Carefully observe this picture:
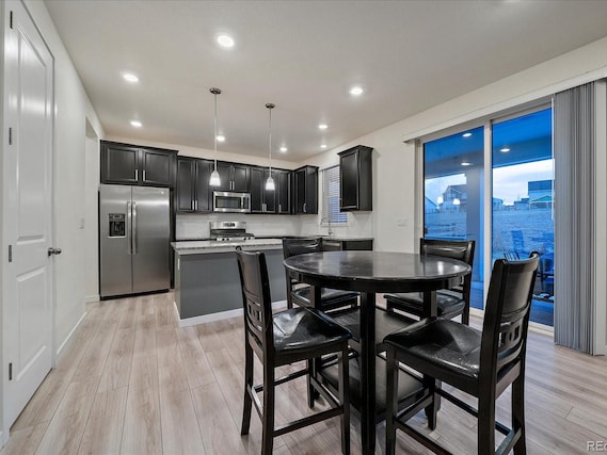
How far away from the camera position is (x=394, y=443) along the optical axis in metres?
1.17

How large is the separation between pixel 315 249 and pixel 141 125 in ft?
12.5

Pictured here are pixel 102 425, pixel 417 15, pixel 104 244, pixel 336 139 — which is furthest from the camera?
pixel 336 139

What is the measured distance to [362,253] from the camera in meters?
2.17

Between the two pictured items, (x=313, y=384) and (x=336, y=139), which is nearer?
(x=313, y=384)

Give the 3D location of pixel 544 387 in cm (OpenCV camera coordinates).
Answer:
(170, 112, 178)

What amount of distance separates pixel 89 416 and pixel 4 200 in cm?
132

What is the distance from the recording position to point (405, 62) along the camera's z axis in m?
2.57

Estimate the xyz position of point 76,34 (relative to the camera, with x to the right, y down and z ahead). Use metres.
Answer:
(-1.93, -1.65, 2.34)

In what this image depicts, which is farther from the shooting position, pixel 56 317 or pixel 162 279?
pixel 162 279

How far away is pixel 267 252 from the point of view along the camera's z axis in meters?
3.63

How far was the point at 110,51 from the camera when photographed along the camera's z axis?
255 centimetres

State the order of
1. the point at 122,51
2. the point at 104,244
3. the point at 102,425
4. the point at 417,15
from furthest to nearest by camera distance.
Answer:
the point at 104,244, the point at 122,51, the point at 417,15, the point at 102,425

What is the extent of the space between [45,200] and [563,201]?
4.40m

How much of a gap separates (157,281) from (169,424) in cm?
342

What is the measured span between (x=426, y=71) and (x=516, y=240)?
2169 mm

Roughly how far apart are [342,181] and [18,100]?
13.0 ft

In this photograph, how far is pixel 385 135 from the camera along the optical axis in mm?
4297

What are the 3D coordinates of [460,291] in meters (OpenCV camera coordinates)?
(1.27, 0.52, 2.07)

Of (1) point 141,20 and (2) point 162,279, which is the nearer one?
(1) point 141,20

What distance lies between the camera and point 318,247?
99.0 inches

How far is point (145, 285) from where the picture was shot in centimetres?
442

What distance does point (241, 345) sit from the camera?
8.39 feet
